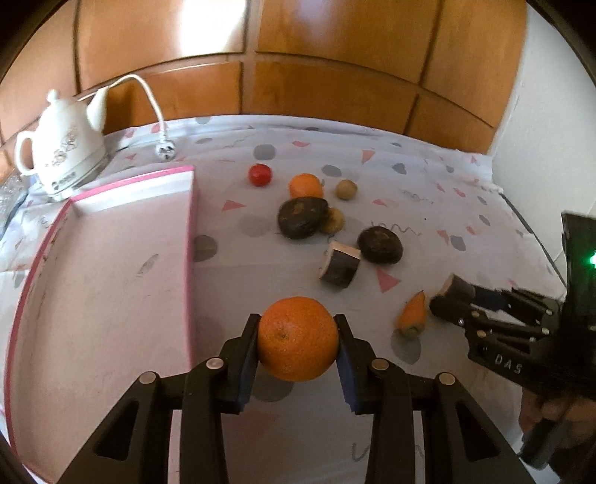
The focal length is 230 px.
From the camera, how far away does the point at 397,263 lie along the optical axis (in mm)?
209

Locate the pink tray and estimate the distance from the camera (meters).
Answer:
(111, 283), 0.147 meters

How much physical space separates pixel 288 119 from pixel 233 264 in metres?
0.351

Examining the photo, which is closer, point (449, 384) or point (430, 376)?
point (449, 384)

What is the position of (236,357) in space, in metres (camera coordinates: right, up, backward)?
(-0.023, -0.039, -0.081)

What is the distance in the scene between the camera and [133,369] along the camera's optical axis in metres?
0.110

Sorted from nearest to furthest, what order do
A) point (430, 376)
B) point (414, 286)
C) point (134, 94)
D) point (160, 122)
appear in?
point (430, 376)
point (414, 286)
point (160, 122)
point (134, 94)

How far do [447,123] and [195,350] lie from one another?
70.4cm

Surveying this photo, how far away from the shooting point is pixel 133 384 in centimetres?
5.9

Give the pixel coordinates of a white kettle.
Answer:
(62, 149)

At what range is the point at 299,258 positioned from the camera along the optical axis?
19.5 cm

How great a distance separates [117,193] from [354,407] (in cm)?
29.7

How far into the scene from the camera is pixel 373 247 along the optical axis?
0.195 metres

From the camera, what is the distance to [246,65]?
306 mm

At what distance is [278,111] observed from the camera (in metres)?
0.392

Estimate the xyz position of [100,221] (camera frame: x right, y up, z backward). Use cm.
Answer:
(-22.5, 4.3, -19.0)

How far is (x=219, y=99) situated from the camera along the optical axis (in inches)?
13.65

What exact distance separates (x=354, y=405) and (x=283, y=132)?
0.418 m

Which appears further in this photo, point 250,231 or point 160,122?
point 160,122
